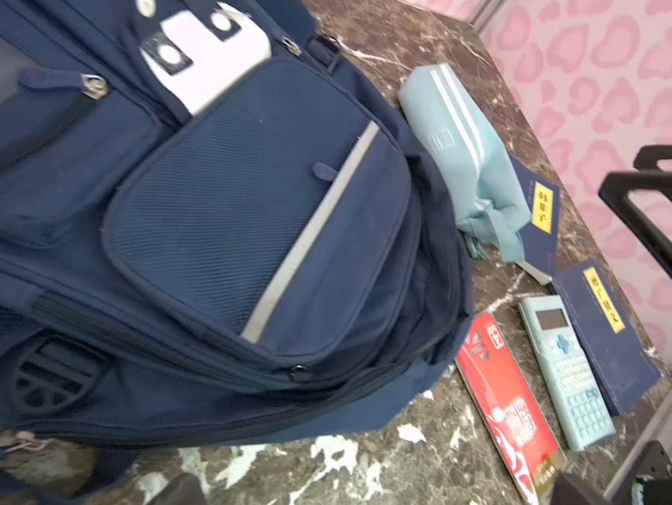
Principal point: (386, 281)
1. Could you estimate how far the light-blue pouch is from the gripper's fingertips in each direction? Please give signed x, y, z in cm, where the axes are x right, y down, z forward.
(9.6, -21.9, 33.6)
